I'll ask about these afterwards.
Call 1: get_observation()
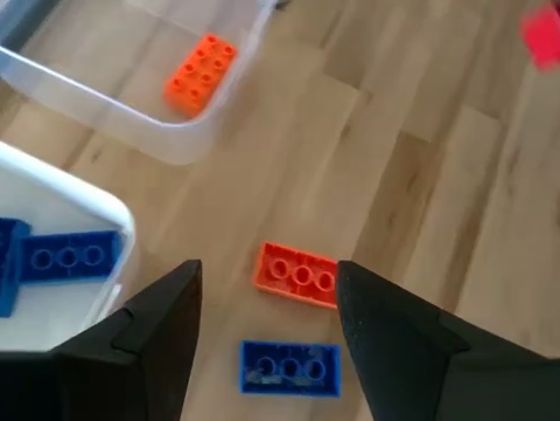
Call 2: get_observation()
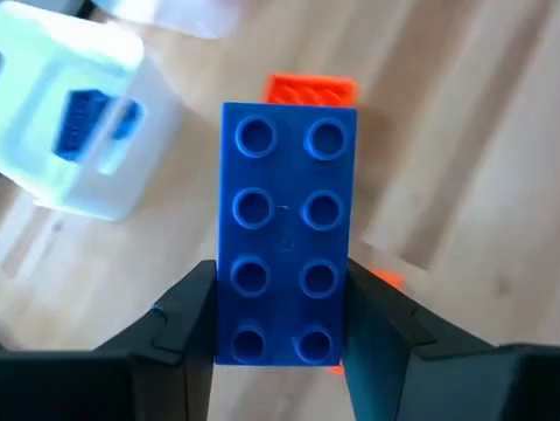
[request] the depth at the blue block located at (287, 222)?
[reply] Approximately 89 millimeters
